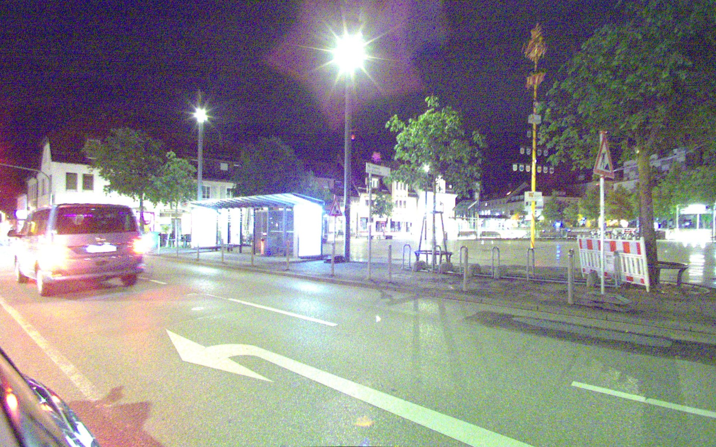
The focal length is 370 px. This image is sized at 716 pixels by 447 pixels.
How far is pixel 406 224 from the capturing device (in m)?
63.0

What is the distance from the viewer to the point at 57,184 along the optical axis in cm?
3230

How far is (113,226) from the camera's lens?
779cm

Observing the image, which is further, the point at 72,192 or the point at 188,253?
the point at 72,192

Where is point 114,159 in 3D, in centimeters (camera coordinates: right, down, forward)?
(-1642, -418, 2565)

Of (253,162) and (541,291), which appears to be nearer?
(541,291)

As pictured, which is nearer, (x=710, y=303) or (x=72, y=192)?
(x=710, y=303)

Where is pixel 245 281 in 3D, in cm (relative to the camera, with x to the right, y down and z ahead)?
(-286, 155, 996)

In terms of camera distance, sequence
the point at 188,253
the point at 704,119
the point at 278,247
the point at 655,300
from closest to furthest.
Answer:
the point at 655,300
the point at 704,119
the point at 278,247
the point at 188,253

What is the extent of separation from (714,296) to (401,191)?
169 feet

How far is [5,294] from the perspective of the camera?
8.02 m

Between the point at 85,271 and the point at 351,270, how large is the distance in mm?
6810

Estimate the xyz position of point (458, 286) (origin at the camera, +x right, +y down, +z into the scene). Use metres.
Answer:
(2.45, 1.46, 8.64)

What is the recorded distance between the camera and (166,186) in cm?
2287

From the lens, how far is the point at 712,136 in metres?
7.60

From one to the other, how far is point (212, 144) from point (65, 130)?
14.0 meters

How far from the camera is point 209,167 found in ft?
142

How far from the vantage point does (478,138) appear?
11.8 meters

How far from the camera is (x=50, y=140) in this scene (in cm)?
3341

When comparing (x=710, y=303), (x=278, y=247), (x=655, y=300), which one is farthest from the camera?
(x=278, y=247)

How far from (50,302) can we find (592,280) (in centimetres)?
1183

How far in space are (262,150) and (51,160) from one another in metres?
20.2

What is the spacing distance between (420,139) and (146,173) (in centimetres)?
2213
